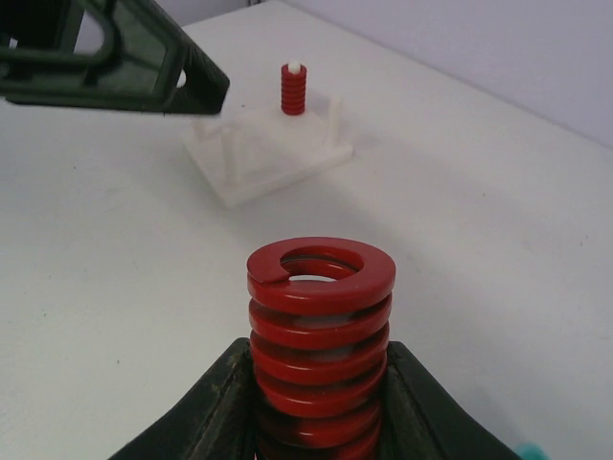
Question: how far apart the spot at [108, 441] and the spot at [533, 225]
I need it in inches.
Answer: 16.6 in

Question: What's the depth to the spot at [328, 173] (inches)?
Answer: 16.6 in

Question: Relative to the camera, is the spot at [476, 44] nearer than the spot at [533, 225]? True or false?
Answer: False

Question: Please give distance of the spot at [252, 365] from the spot at [238, 310]. I need it in inches.
Answer: 8.7 in

Question: Of the spot at [108, 441] and the spot at [575, 87], which has the smaller depth?
Answer: The spot at [108, 441]

Question: Say which is more distant from the camera: the spot at [252, 365] or the spot at [238, 310].
Answer: The spot at [238, 310]

Question: So how far is the spot at [476, 44] from the spot at [575, 87] (inches)?
Answer: 5.4 in

